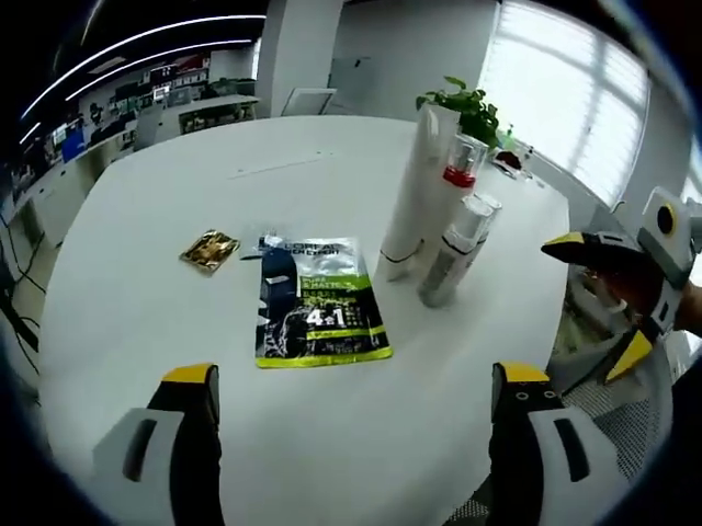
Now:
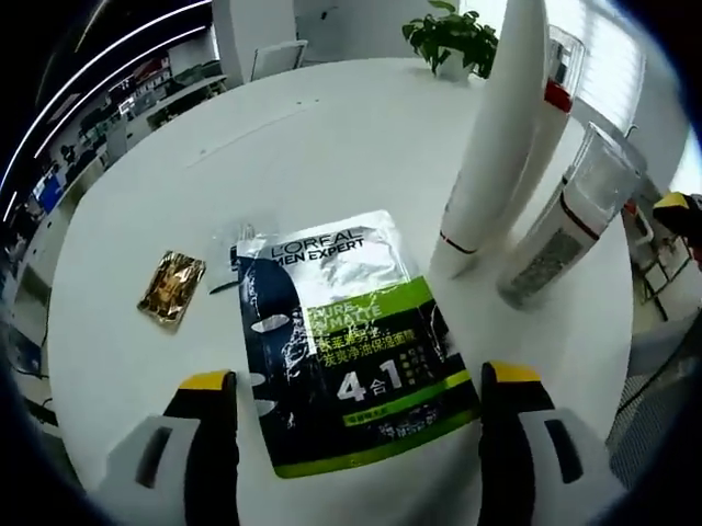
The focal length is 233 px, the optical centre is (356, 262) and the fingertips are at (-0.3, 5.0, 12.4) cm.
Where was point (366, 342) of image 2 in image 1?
[328, 297]
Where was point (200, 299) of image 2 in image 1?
[232, 261]
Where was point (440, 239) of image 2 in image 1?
[380, 254]
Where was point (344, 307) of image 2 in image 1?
[321, 279]
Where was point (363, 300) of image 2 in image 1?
[332, 279]
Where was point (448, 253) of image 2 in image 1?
[384, 262]
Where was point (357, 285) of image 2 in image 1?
[330, 271]
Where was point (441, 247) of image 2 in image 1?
[381, 259]
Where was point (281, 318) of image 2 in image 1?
[284, 278]
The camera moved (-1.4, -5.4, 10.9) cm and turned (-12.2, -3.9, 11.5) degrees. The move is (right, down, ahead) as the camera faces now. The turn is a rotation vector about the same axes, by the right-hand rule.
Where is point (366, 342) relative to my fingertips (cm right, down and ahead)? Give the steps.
Match in image 1: (328, 297)
Lens distortion: small
Corrected for the turn = (328, 297) rotated by (12.2, 3.9, -11.5) degrees = (347, 251)
Parallax in y = 251 - 342 = -91 px
Pixels from centre = 251 - 262 = -11 px
Depth = (focal length * move down - pixels from centre * move ahead) / parallax = (233 * (-5.4) - (-11) * 10.9) / (-91) = (-1258.2 - (-119.9)) / (-91) = -1138.3 / (-91) = 12.5 cm
Right of the camera: about 0.6 cm
Down from the camera: about 4.5 cm
Offset = (right, down, depth) - fingertips = (0.6, 4.5, 12.5) - (-0.3, 5.0, 12.4) = (0.9, -0.5, 0.1) cm
Between the fingers? yes
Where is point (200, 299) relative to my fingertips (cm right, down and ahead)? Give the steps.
Match in image 1: (232, 261)
Lens distortion: significant, but it mostly cancels in the depth
Corrected for the turn = (232, 261) rotated by (12.2, 3.9, -11.5) degrees = (248, 235)
Parallax in y = 235 - 299 = -64 px
Pixels from centre = 235 - 262 = -27 px
Depth = (focal length * move down - pixels from centre * move ahead) / parallax = (233 * (-5.4) - (-27) * 10.9) / (-64) = (-1258.2 - (-294.3)) / (-64) = -963.9 / (-64) = 15.1 cm
Right of the camera: about -12.3 cm
Down from the camera: about 2.9 cm
Offset = (right, down, depth) - fingertips = (-12.3, 2.9, 15.1) - (-0.3, 5.0, 12.4) = (-12.0, -2.1, 2.7) cm
Between the fingers? no
